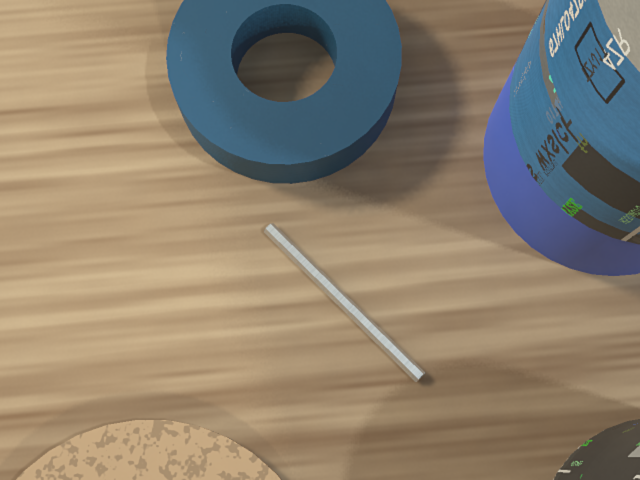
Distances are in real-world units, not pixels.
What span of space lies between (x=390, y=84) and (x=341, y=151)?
0.025 meters

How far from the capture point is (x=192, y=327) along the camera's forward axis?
26.4cm

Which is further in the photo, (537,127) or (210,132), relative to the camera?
(210,132)

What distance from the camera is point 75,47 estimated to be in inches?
11.25

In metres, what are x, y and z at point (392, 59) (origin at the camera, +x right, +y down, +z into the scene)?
(0.022, -0.054, 0.264)

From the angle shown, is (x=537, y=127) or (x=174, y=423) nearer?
(x=537, y=127)

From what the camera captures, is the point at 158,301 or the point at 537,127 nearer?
the point at 537,127

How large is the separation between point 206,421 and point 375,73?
114 millimetres

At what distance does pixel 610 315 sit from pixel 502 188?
51 millimetres

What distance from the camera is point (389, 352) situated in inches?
10.21

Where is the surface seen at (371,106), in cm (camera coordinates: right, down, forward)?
(1.5, -3.9, 26.0)

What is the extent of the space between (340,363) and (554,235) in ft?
0.237

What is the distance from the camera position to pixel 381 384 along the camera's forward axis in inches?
10.23

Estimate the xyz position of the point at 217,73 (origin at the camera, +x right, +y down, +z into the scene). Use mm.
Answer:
(-31, -50, 263)

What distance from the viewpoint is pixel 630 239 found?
22.6 cm

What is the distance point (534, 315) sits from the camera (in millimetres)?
265

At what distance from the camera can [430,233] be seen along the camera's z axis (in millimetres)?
271

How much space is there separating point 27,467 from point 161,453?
0.040 metres

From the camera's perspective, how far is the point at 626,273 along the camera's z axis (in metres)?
0.264

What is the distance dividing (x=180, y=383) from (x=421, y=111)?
0.113m

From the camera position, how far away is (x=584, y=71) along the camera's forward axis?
0.179 m
